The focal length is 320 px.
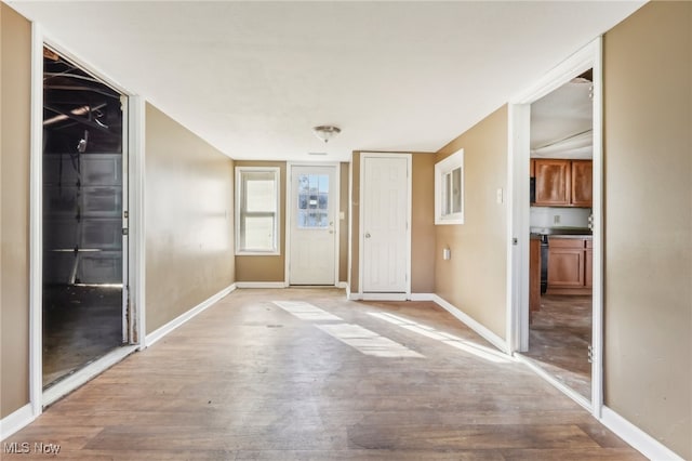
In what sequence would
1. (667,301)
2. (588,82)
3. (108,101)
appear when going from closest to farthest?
(667,301) < (588,82) < (108,101)

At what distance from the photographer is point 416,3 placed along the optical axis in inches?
62.2

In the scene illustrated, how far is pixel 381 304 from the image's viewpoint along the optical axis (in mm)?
4547

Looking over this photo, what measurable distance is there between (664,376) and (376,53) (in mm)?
2248

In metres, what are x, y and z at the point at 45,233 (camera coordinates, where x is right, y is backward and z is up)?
(-4.05, -4.38, -0.04)

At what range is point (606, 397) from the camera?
1.81 meters

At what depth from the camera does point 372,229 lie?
4.83 m

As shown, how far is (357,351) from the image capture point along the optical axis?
9.16ft

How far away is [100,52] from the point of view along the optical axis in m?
2.08

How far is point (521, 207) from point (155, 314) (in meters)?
3.42

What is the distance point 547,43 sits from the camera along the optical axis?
1911mm

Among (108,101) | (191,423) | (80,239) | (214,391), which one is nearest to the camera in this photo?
(191,423)

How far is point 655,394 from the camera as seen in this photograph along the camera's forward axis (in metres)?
1.52

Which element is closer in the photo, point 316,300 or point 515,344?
point 515,344

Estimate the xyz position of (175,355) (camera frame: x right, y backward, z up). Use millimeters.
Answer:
(-1411, -2691, -1035)

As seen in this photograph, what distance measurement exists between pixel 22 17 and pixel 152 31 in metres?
0.65

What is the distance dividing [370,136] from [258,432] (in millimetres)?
3300

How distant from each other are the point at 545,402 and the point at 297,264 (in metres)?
4.34

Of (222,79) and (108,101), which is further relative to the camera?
(108,101)

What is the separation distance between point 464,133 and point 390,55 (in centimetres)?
202

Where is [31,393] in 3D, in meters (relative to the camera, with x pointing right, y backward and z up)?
(-1.72, -1.78, -0.89)

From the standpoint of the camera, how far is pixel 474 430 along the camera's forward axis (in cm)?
172

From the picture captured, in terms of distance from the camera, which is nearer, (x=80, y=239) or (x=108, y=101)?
(x=108, y=101)
